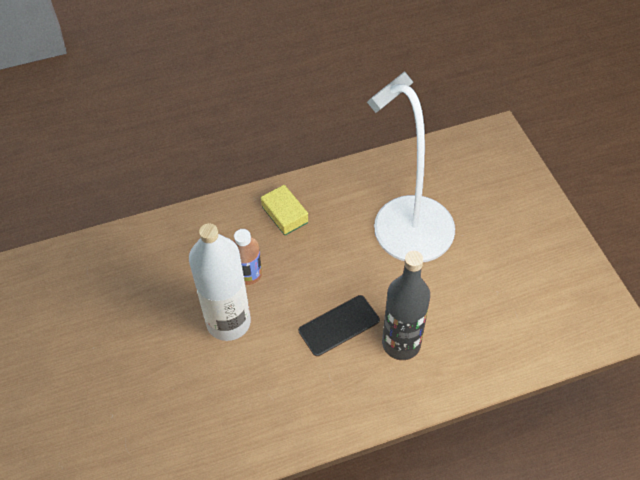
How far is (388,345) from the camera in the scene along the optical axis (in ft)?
5.054

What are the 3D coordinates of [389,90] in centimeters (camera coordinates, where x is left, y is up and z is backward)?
(-12.5, 26.9, -146.9)

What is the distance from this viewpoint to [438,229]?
1.713m

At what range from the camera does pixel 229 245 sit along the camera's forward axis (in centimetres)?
140.6

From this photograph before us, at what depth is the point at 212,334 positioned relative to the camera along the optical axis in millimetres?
1593

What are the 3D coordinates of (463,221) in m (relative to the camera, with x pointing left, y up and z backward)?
(-0.306, 0.040, -1.746)

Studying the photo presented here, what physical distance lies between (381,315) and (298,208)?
0.293 m

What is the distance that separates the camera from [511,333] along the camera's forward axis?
5.226 feet

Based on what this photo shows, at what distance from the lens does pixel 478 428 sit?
2.194 m

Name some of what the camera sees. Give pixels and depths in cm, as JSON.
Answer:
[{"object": "sponge", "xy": [284, 210], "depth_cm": 172.3}, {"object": "phone", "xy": [338, 325], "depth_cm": 159.9}]

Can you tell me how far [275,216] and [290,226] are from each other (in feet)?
0.125

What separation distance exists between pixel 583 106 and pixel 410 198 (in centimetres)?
136.1

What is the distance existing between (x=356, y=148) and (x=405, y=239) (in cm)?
110.2

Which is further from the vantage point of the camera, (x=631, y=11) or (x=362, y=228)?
(x=631, y=11)

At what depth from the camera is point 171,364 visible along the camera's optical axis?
5.138 feet

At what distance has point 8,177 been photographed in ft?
8.881

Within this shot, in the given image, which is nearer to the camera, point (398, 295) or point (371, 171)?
point (398, 295)

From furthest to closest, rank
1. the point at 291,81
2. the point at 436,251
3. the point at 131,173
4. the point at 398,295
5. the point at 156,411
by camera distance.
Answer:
the point at 291,81
the point at 131,173
the point at 436,251
the point at 156,411
the point at 398,295
